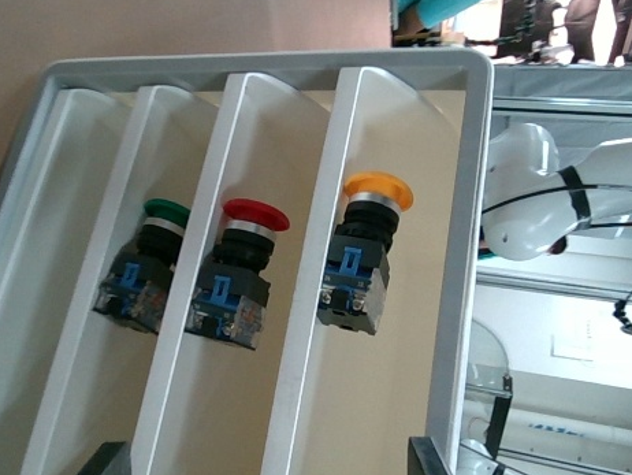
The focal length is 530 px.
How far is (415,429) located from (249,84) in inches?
7.88

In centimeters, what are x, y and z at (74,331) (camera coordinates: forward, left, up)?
(28.7, 13.3, -5.2)

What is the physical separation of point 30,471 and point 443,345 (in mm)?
216

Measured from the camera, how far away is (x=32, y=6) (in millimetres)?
343

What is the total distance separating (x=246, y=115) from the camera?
300mm

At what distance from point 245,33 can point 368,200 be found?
1.459 ft

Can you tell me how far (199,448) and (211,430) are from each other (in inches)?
0.41

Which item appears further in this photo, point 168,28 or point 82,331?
point 168,28

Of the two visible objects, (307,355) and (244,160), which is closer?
(307,355)

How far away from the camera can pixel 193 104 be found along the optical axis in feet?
1.101

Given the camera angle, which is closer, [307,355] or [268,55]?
[307,355]

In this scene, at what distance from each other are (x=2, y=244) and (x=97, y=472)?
242 millimetres

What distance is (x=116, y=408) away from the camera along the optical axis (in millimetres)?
308

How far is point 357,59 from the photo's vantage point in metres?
0.282

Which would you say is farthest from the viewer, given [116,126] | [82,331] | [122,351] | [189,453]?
[116,126]

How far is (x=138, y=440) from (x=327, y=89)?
207 millimetres

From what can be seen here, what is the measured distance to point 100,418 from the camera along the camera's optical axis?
0.297 meters

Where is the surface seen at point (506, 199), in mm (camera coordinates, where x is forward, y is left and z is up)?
(803, -286, 57)

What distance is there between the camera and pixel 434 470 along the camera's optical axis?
129mm

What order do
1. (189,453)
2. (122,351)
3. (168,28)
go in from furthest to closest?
(168,28), (122,351), (189,453)

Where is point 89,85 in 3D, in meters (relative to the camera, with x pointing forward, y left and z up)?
(0.347, 0.149, 0.099)

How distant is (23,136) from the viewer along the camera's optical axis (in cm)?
33.7

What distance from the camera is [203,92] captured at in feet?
1.084
